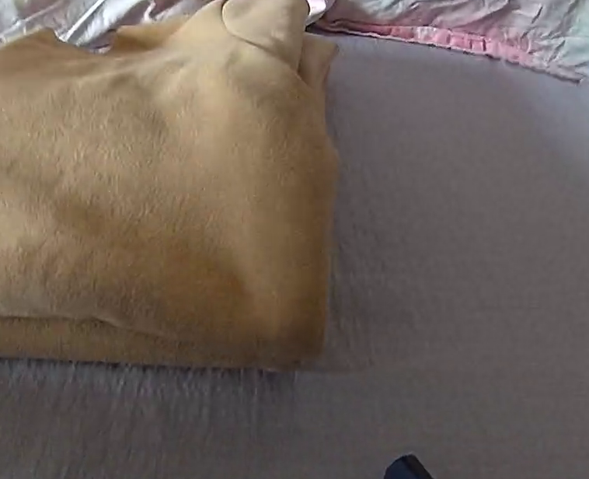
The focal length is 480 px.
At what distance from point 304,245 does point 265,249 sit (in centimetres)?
1.1

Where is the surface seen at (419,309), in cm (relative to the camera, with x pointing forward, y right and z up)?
(17.4, 4.7, -2.4)

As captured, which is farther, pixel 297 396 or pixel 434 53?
pixel 434 53

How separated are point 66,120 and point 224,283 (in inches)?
3.73

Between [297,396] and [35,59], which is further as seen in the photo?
[35,59]

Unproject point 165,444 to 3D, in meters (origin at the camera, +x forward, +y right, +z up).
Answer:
(0.127, -0.036, -0.059)

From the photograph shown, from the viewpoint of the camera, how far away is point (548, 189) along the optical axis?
24.6 cm

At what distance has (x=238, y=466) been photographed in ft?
0.41

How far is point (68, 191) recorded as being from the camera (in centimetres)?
14.4

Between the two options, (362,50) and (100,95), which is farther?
(362,50)

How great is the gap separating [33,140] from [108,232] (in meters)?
0.06

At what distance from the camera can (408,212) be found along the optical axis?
0.21 metres

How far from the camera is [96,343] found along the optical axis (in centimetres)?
13.8

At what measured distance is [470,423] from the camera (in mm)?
140

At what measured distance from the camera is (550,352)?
16.4 centimetres

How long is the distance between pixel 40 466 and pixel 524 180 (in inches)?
10.35

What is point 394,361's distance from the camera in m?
0.16

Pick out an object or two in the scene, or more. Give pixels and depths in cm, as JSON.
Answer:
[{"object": "bed", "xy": [540, 292], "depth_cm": 18.7}]
